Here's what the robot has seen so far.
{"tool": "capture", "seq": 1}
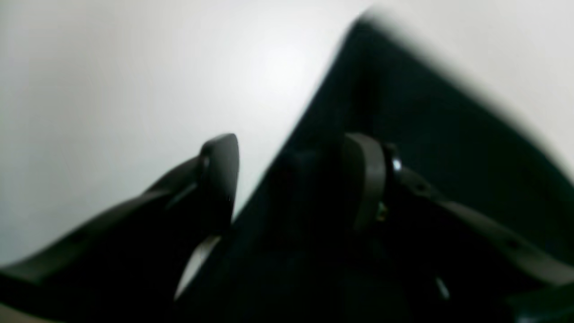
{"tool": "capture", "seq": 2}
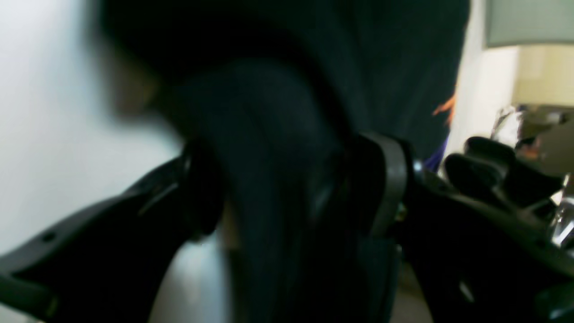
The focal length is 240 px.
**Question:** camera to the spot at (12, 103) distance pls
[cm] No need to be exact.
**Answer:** Close to 6 cm.

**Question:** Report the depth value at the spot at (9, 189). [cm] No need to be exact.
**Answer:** Roughly 7 cm.

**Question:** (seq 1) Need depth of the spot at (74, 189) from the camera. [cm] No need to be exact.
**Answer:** Approximately 12 cm.

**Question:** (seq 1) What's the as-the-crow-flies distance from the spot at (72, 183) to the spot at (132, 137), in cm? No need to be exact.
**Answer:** Roughly 3 cm in a straight line.

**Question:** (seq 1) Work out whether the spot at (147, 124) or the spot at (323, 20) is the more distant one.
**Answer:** The spot at (323, 20) is the farther one.

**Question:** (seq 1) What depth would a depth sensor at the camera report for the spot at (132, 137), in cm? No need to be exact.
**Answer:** The depth is 12 cm.

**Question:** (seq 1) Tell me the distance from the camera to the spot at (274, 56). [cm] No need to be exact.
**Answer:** The camera is 14 cm from the spot at (274, 56).

